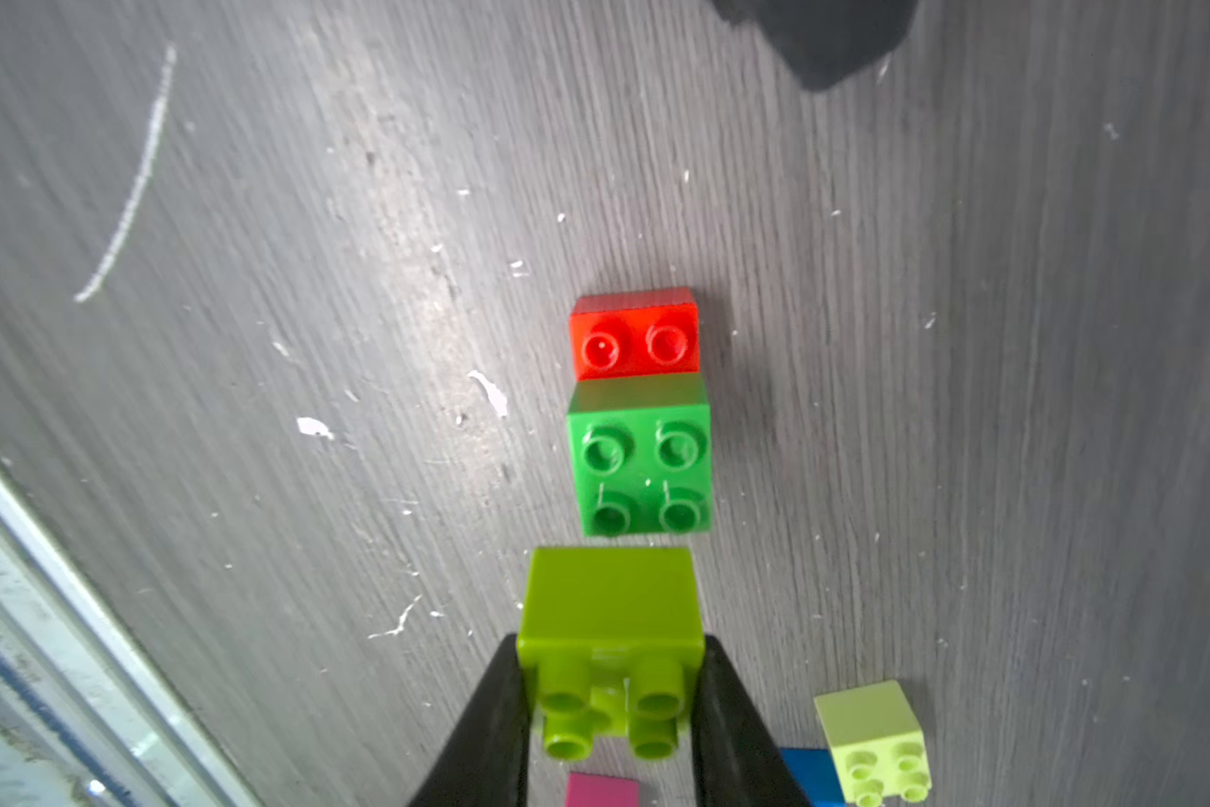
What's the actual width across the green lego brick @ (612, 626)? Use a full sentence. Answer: From the image, the width of the green lego brick @ (612, 626) is estimated at 3.1 cm.
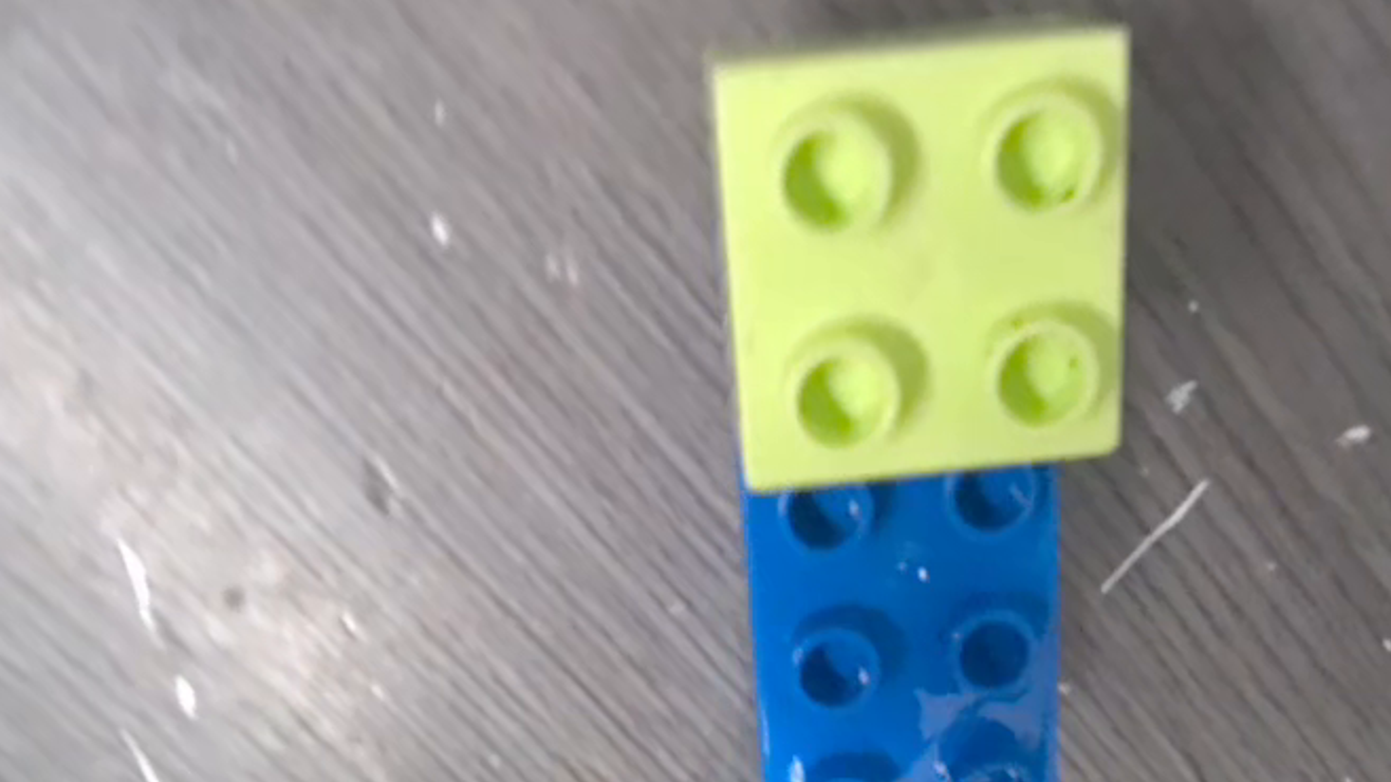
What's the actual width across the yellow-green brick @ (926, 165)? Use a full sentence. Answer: From the image, the width of the yellow-green brick @ (926, 165) is estimated at 3.1 cm.
